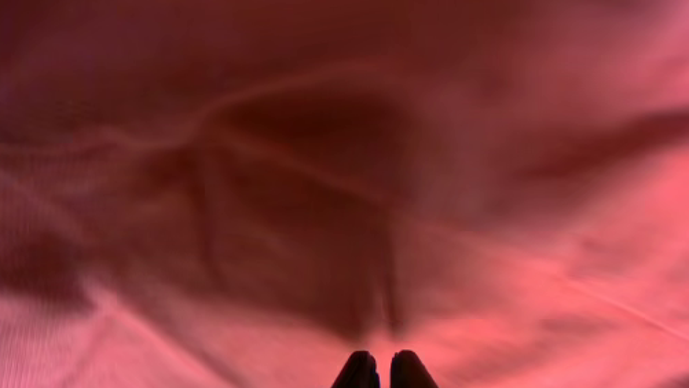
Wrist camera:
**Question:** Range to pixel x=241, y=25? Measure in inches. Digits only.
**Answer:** 3.0

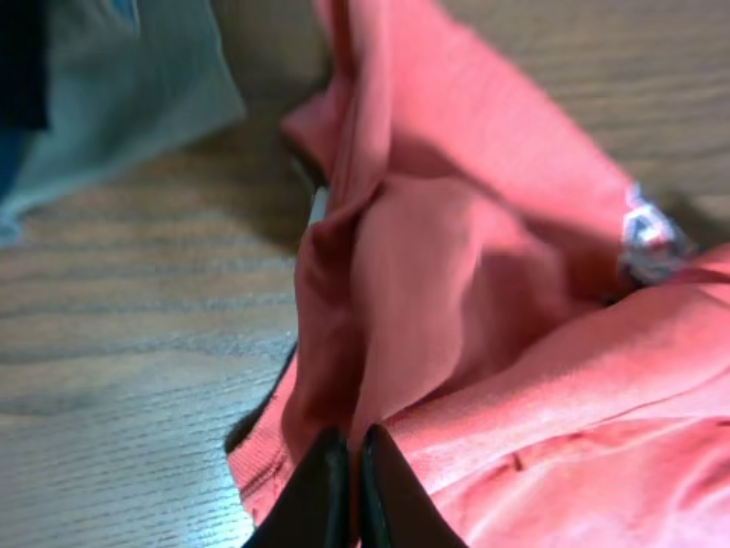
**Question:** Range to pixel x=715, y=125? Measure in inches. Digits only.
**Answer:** 9.4

